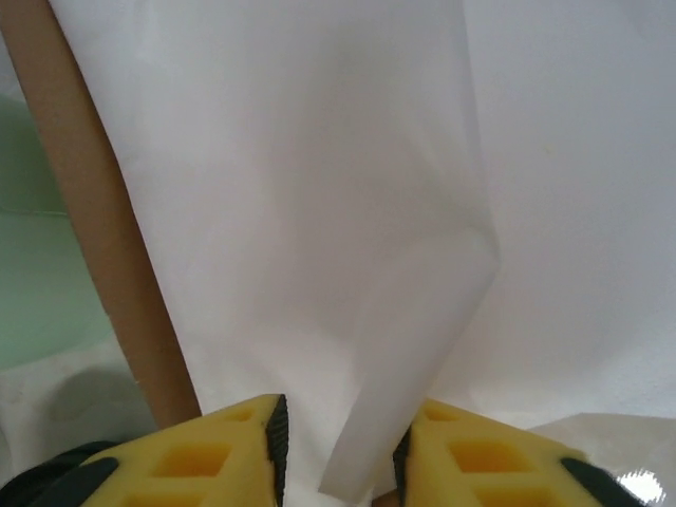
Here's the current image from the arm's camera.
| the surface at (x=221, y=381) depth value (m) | 0.126 |
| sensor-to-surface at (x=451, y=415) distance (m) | 0.078 |
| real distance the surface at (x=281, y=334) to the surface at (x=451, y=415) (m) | 0.066 |
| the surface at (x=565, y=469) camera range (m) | 0.060 |
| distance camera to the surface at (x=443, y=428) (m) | 0.073 |
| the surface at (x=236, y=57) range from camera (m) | 0.125 |
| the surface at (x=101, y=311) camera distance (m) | 0.158 |
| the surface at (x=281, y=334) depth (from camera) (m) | 0.131 |
